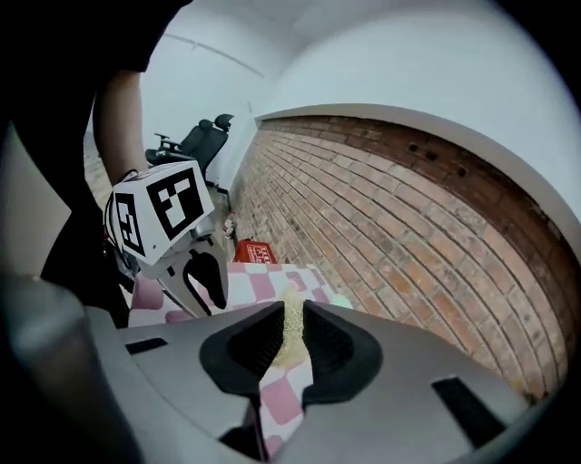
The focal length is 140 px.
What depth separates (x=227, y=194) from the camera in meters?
2.489

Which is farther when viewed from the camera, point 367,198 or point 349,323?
point 367,198

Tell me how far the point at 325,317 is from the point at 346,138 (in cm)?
81.2

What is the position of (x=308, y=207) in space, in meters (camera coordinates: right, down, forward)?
(0.085, -0.140, 0.735)

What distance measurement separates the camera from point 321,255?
2.020 feet

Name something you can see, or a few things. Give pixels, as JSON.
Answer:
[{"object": "pale yellow sponge", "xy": [292, 320]}]

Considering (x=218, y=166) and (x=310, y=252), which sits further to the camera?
(x=218, y=166)

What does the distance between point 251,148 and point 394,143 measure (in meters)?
2.116

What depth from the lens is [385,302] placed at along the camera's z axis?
38.1 centimetres

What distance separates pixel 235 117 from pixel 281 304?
8.933ft

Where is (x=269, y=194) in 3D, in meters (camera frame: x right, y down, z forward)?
(-0.197, -0.331, 1.122)

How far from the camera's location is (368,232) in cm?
47.4

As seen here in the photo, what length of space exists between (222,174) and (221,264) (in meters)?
2.628

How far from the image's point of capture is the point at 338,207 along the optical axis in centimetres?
59.3

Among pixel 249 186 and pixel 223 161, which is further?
pixel 223 161

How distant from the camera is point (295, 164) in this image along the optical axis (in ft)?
2.978

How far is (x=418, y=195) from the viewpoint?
1.152 feet

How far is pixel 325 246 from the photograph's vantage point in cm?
60.8
